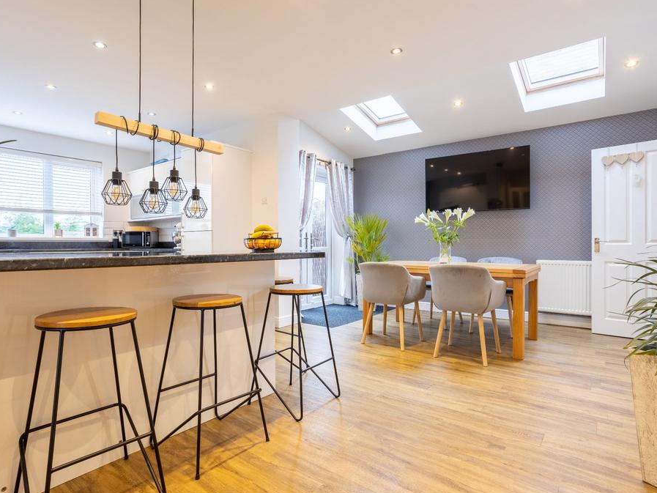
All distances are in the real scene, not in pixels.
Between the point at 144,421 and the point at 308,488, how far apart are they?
904 millimetres

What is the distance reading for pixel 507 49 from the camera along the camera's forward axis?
120 inches

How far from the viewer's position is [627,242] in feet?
13.3

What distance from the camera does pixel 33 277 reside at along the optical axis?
4.82 feet

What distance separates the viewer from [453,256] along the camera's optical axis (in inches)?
210

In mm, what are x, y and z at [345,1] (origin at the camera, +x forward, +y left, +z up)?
(2440, -108, 1600)

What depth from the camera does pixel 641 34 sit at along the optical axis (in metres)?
3.27

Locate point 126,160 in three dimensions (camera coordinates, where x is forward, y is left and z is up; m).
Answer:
(5.78, 3.18, 1.36)

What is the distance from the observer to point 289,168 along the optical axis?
4.66 m

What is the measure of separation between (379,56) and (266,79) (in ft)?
3.59

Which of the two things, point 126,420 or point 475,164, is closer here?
point 126,420

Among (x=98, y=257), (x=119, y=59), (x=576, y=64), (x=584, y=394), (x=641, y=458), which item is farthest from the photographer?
(x=576, y=64)

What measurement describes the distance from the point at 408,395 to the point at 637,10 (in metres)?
3.02

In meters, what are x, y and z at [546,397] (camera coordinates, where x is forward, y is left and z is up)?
(2.50, -1.44, -1.00)

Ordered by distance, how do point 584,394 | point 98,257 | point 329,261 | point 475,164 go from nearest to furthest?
point 98,257
point 584,394
point 475,164
point 329,261

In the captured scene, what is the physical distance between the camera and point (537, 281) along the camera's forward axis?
3.87m

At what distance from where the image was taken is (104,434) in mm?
1700

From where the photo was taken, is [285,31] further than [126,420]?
Yes

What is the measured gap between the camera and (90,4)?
2.36 meters

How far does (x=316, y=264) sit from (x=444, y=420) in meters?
3.95

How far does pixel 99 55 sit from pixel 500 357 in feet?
14.0

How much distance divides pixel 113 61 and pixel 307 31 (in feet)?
5.52

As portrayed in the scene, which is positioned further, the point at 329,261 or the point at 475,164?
the point at 329,261
